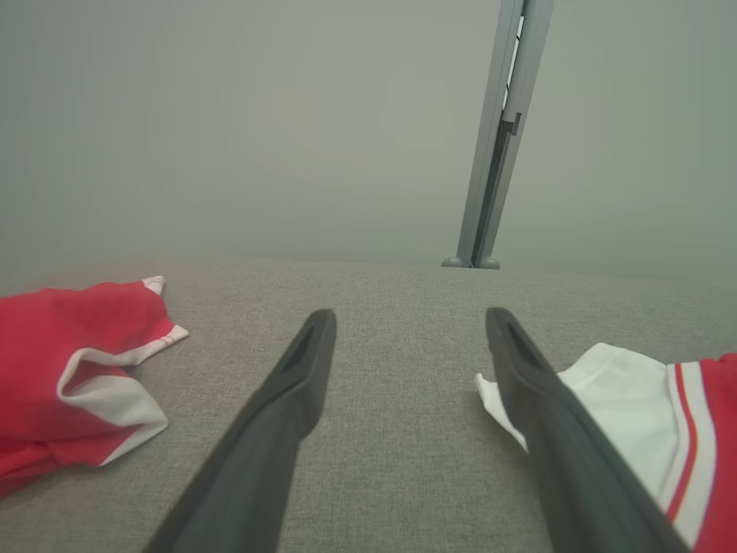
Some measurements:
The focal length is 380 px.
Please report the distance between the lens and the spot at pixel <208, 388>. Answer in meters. The spot at pixel <208, 388> sits about 0.251 m away.
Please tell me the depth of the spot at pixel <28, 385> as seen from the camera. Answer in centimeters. About 17.7 cm.
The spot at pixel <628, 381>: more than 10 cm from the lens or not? yes
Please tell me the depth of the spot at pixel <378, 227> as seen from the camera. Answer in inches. 27.5 in, roughly.
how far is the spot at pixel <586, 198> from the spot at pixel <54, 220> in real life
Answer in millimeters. Around 966 mm, point to point.
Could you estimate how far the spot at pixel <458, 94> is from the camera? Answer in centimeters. About 57.6 cm from the camera.
